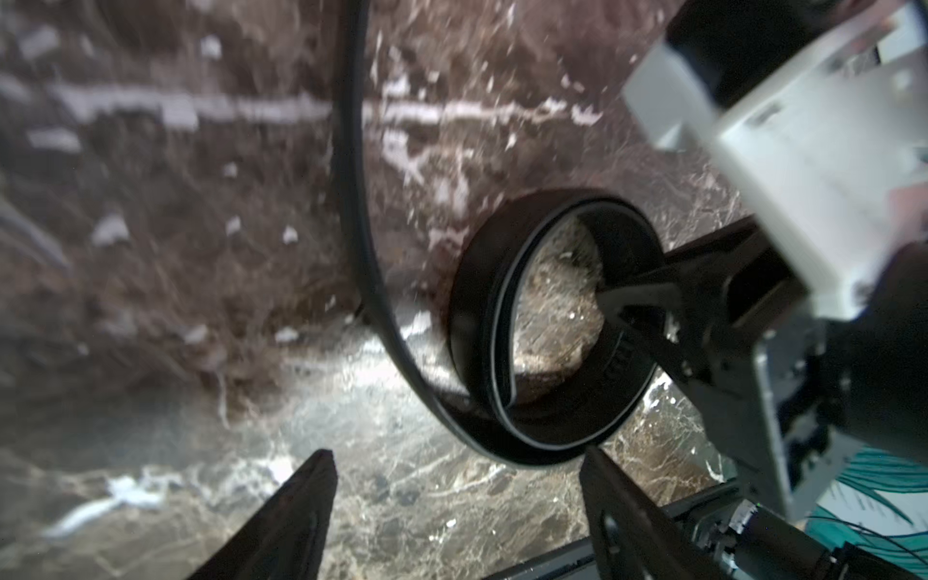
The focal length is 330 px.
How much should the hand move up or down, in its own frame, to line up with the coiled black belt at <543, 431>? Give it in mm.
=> down: 43 millimetres
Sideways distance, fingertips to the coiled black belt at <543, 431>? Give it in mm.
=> right: 41 millimetres
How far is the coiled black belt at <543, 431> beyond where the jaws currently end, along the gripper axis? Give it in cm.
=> approx. 4.8 centimetres
